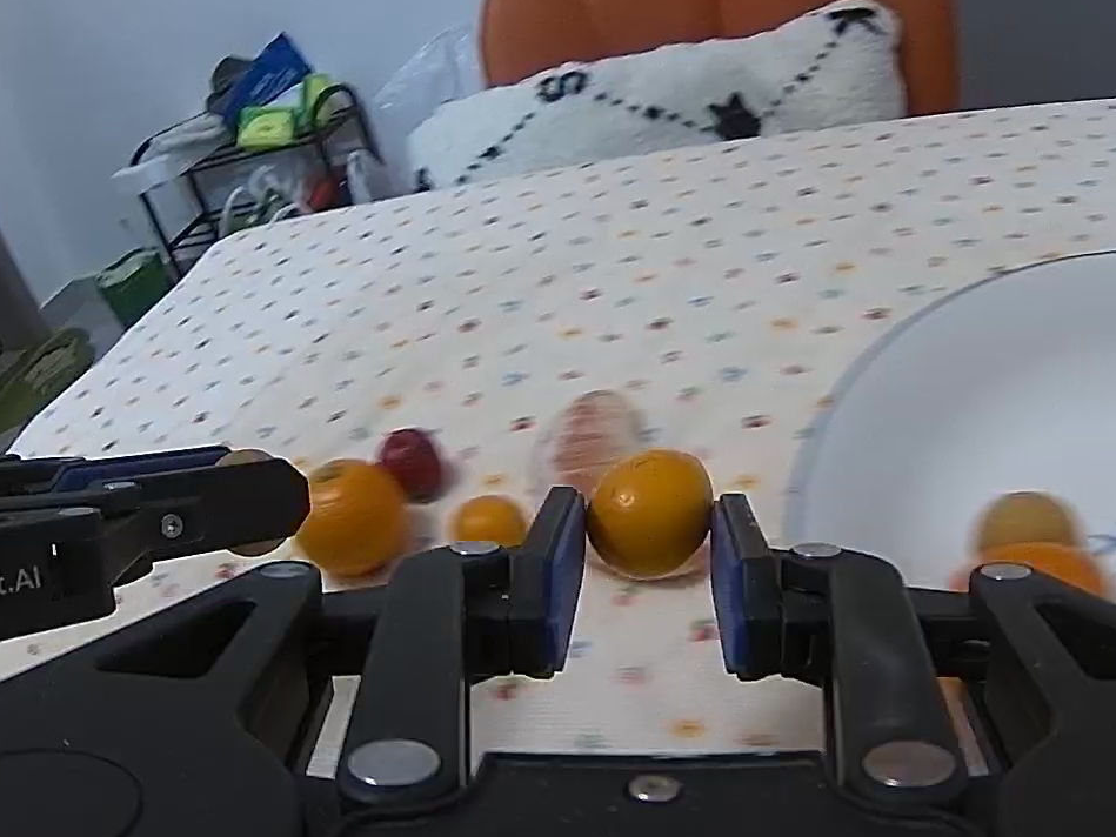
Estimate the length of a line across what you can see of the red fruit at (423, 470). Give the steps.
Physical size ≈ 2.8 cm
Opposite edges: (390, 432), (441, 492)
Size in the image = √((441 − 390)² + (492 − 432)²) = 79 px
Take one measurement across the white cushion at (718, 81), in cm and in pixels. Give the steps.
Physical size ≈ 47.3 cm
Opposite edges: (418, 127), (897, 55)
Size in the image = √((897 − 418)² + (127 − 55)²) = 484 px
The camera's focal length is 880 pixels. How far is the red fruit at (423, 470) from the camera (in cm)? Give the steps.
Distance from the camera = focal length × physical size ÷ size in the image = 880 × 2.8 ÷ 79 = 31.2 cm
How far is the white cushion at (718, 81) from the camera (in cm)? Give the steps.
Distance from the camera = focal length × physical size ÷ size in the image = 880 × 47.3 ÷ 484 = 86.0 cm
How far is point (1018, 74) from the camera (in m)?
1.795
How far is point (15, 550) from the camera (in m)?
0.103
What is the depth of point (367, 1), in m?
1.908
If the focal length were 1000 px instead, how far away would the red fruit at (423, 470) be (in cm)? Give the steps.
Distance from the camera = focal length × physical size ÷ size in the image = 1000 × 2.8 ÷ 79 = 35.4 cm
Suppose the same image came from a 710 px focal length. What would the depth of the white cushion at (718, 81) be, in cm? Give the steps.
Distance from the camera = focal length × physical size ÷ size in the image = 710 × 47.3 ÷ 484 = 69.4 cm
